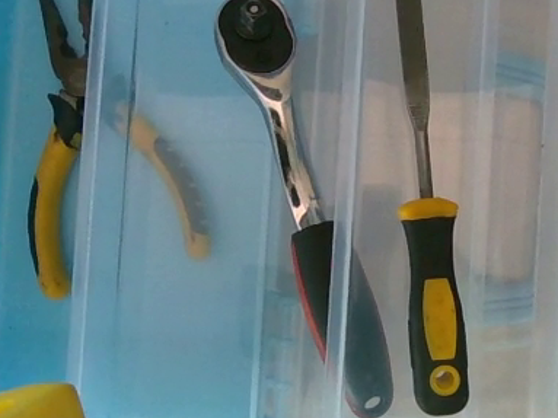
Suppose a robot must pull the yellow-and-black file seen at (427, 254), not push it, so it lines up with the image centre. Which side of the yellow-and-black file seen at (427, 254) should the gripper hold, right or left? left
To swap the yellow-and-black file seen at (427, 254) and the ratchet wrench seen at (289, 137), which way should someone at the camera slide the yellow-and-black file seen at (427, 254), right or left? left
